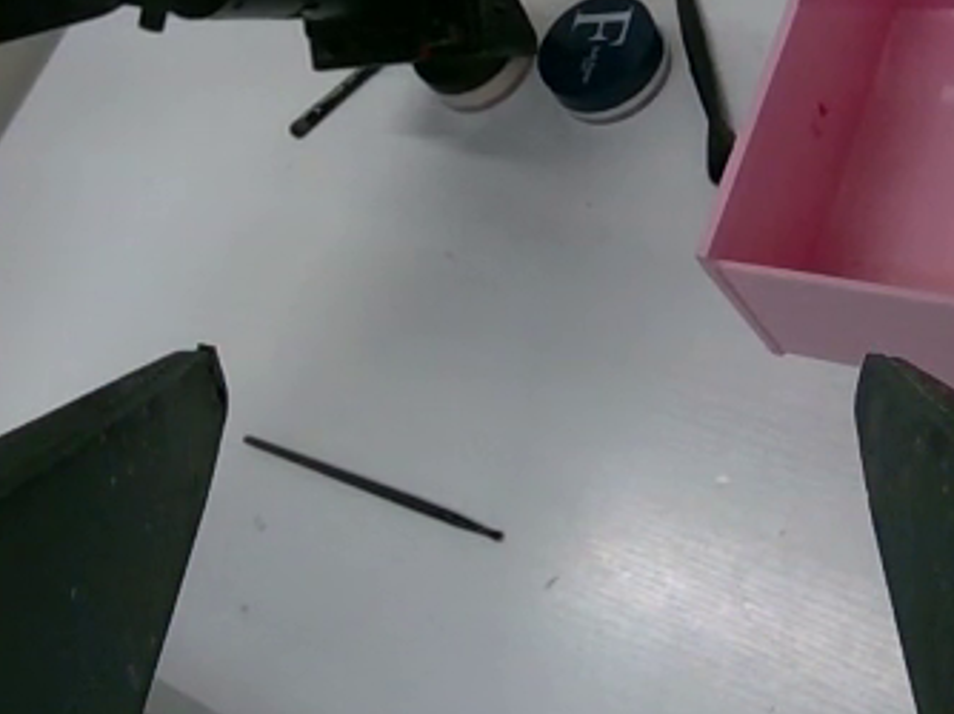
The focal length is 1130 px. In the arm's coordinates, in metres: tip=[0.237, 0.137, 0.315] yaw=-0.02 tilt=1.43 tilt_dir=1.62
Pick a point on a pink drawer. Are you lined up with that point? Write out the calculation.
Pink drawer: pixel (889, 204)
Spot straight below the gripper: (950, 704)
Gap right in the picture ≈ 0.018 m (measured parallel to the ground, though from here the point appears left of the landing spot)
Gap up in the picture ≈ 0.146 m
Picture right, in the arm's axes = (cos(yaw), sin(yaw)) = (cos(-0.02), sin(-0.02)) = (1.000, -0.020)
Picture up, in the arm's axes = (-sin(yaw), cos(yaw)) = (0.020, 1.000)
Move = gap right × picture right + gap up × picture up = 0.018 × (1.000, -0.020) + 0.146 × (0.020, 1.000) = (0.021, 0.146) m
Goal = tip + move = (0.237, 0.137) + (0.021, 0.146) = (0.258, 0.283) m
Distance to move = √(0.021² + 0.146²) = 0.148 m
Lined up (within 0.02 m)? 0.148 ≥ 0.02, so no
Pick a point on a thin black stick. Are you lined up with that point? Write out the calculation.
Thin black stick: pixel (307, 461)
Spot straight below the gripper: (950, 704)
Gap right in the picture ≈ -0.287 m
Gap up in the picture ≈ 0.126 m
Picture right, in the arm's axes = (cos(yaw), sin(yaw)) = (cos(-0.02), sin(-0.02)) = (1.000, -0.020)
Picture up, in the arm's axes = (-sin(yaw), cos(yaw)) = (0.020, 1.000)
Move = gap right × picture right + gap up × picture up = -0.287 × (1.000, -0.020) + 0.126 × (0.020, 1.000) = (-0.284, 0.132) m
Goal = tip + move = (0.237, 0.137) + (-0.284, 0.132) = (-0.047, 0.269) m
Distance to move = √((-0.284)² + 0.132²) = 0.313 m
Lined up (within 0.02 m)? 0.313 ≥ 0.02, so no
